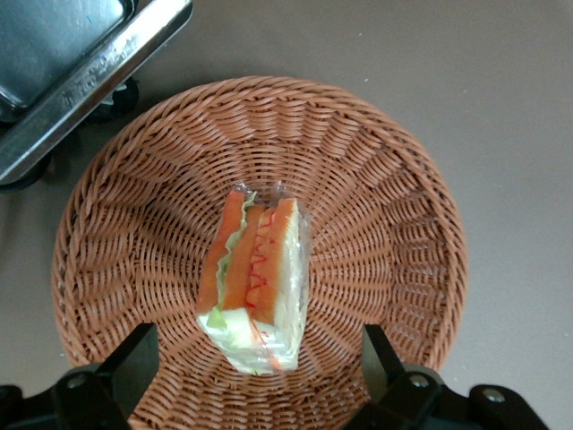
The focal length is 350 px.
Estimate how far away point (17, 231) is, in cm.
27.3
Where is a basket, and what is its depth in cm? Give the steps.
Pixel: (140, 219)
Edge pixels: (55, 253), (465, 253)
Apparent size = 465 − 55 = 410 px
True size ≈ 28.6 cm
Distance from the camera = focal length × true size / apparent size = 350 × 28.6 / 410 = 24.4 cm
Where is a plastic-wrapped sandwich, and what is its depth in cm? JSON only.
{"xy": [253, 288], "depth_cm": 17.7}
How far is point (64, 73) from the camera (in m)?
0.21
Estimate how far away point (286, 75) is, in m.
0.28
